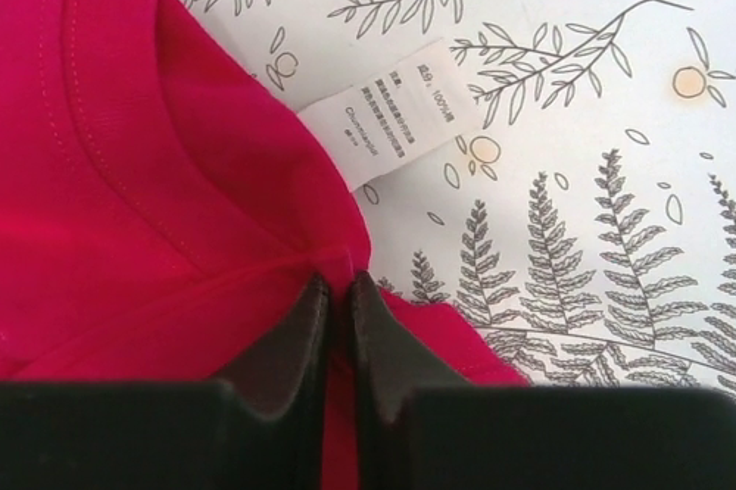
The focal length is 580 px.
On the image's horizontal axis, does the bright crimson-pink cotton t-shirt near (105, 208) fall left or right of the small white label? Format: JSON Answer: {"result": "left"}
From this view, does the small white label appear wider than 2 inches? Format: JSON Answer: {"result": false}
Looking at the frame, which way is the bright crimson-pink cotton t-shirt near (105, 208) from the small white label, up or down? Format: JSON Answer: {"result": "down"}
